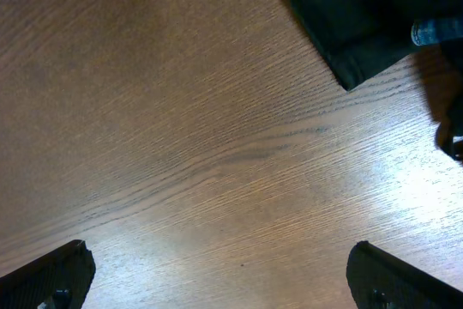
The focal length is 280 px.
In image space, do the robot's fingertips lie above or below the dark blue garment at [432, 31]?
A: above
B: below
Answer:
B
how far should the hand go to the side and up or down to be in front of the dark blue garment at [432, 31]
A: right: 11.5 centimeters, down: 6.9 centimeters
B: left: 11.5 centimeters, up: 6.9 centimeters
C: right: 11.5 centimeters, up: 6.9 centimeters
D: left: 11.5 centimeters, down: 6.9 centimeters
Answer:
C
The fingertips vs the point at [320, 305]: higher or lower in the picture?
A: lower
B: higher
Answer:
B
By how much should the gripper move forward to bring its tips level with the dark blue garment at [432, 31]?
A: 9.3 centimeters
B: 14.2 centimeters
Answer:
A
